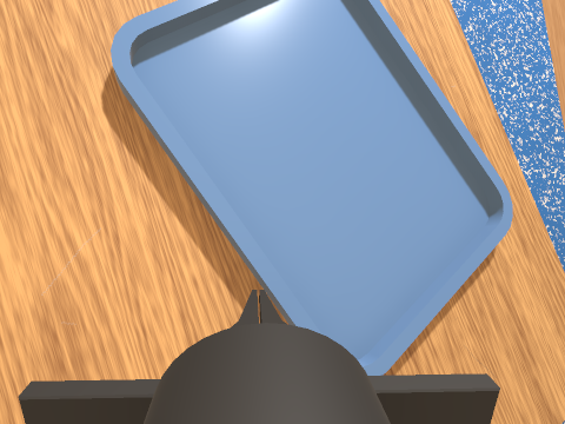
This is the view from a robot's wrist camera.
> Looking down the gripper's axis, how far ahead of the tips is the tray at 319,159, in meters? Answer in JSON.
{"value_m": 0.046}
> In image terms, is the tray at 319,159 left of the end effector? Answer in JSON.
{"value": false}
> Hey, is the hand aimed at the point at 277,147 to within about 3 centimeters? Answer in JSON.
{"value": false}
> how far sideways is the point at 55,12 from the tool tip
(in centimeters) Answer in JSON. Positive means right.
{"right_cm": -9.7}
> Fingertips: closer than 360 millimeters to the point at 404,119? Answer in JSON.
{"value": true}
